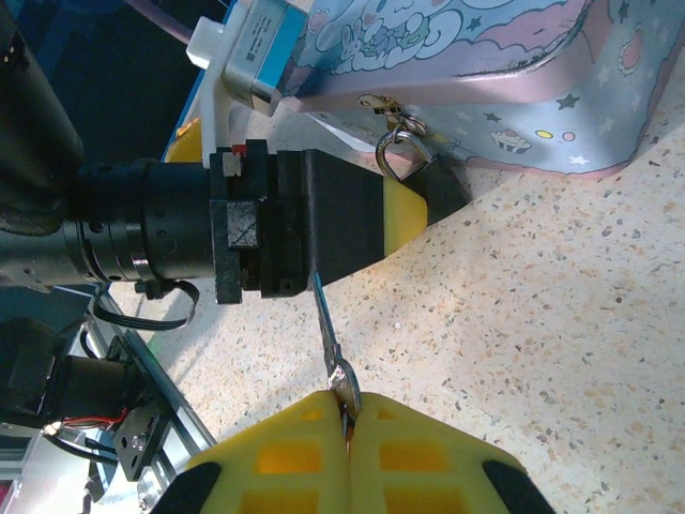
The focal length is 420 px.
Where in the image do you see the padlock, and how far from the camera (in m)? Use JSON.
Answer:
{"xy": [441, 185], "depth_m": 0.207}

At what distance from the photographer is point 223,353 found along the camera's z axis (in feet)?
1.08

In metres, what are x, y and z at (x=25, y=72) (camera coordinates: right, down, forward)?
(-0.100, -0.059, 0.130)

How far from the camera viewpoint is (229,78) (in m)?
0.18

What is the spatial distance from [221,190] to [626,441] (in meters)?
0.17

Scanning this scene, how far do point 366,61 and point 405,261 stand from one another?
0.333 ft

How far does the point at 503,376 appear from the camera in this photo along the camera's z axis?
17.0cm

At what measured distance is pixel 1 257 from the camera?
16.9cm

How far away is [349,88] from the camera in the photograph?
7.40 inches

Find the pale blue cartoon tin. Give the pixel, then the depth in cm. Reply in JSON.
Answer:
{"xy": [482, 75], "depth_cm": 13.3}

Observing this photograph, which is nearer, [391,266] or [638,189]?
[638,189]

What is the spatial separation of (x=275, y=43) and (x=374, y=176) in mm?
72

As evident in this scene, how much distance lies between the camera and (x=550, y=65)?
0.393 feet

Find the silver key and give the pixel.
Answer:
(333,337)

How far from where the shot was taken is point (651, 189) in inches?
6.08

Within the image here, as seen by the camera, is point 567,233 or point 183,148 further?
point 183,148

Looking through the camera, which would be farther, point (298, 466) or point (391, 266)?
point (391, 266)

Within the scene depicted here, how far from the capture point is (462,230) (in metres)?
0.21

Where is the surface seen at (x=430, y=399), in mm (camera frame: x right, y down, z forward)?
(39, 63, 190)

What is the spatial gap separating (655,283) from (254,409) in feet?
0.77
